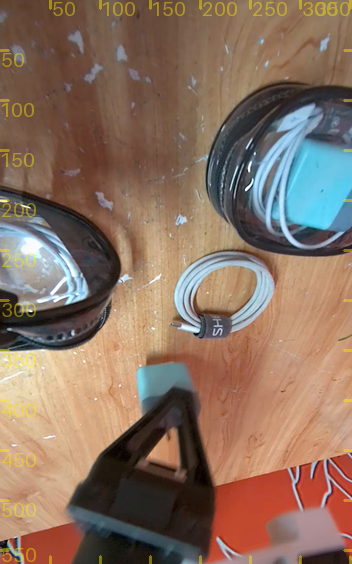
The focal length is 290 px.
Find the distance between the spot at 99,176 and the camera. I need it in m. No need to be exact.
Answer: 0.16
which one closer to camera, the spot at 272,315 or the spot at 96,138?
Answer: spot at 96,138
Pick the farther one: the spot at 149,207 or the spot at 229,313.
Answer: spot at 229,313
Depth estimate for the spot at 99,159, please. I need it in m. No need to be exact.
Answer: 0.16
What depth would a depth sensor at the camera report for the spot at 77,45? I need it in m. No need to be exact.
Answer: 0.13
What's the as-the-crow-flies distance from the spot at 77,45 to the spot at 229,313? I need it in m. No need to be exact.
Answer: 0.18
